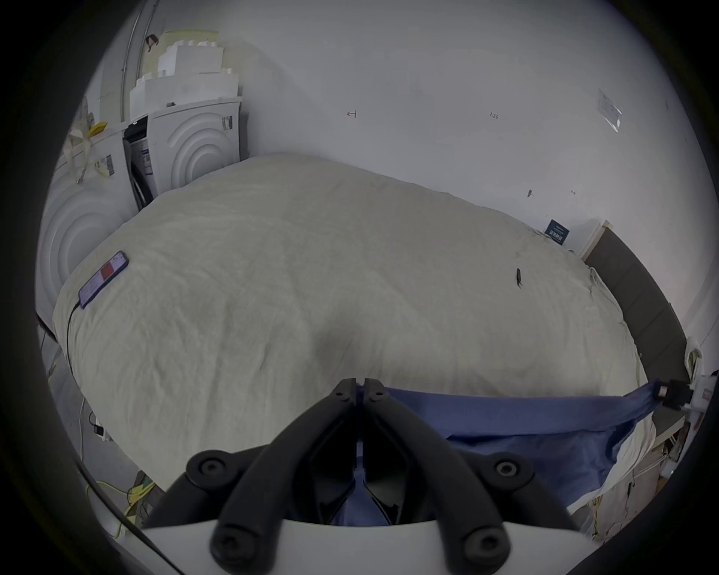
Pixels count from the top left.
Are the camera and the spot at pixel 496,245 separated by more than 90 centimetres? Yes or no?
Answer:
no
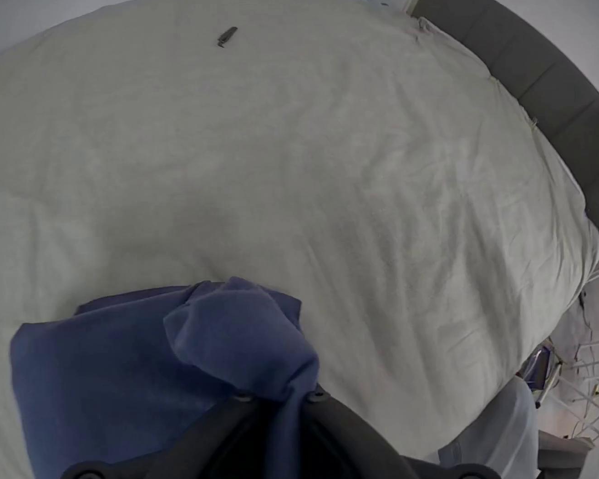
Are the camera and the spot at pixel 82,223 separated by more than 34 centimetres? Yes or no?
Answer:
no
